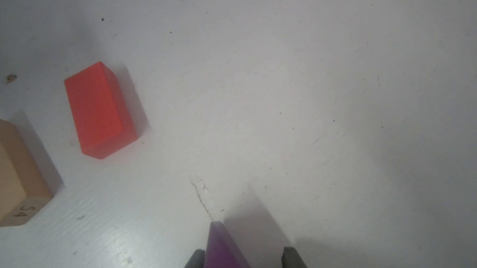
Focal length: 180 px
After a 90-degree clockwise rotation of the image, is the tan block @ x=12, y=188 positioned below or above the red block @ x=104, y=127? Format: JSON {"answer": "above"}
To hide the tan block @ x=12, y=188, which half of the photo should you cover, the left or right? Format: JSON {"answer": "left"}
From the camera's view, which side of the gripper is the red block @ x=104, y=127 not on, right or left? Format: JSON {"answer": "right"}
